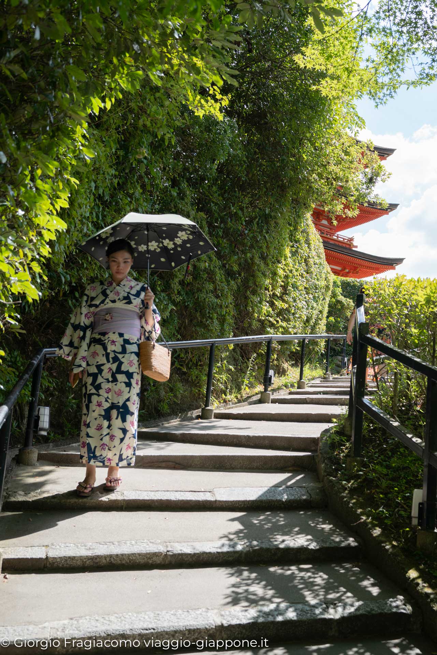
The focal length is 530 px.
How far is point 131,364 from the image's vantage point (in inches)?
136

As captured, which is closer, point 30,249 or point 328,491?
point 30,249

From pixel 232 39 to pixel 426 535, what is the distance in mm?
2541

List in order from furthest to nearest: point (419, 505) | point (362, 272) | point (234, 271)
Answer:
point (362, 272), point (234, 271), point (419, 505)

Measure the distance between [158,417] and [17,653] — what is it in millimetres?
4092

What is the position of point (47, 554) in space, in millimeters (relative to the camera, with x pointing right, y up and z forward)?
(-846, -1125, 2621)

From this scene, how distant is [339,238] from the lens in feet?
78.2

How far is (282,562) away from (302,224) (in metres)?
8.40

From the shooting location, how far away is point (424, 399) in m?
4.07

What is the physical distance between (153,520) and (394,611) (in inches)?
56.4

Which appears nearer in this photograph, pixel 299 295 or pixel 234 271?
pixel 234 271

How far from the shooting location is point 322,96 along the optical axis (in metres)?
7.99

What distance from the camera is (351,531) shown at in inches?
124

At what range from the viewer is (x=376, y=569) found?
2842 mm

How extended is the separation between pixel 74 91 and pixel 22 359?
3.06 m

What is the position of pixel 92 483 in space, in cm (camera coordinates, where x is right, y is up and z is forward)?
(-81, -100, 340)

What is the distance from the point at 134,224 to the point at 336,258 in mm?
17979

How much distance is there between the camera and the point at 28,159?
5.95ft

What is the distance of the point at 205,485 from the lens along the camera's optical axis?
12.1 feet

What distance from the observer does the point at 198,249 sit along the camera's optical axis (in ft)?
14.3

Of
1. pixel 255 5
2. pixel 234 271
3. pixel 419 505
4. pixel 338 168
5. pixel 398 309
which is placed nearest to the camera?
pixel 255 5

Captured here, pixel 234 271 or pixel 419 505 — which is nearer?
pixel 419 505

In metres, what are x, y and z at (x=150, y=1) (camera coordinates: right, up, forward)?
(-0.25, 1.22, 1.97)
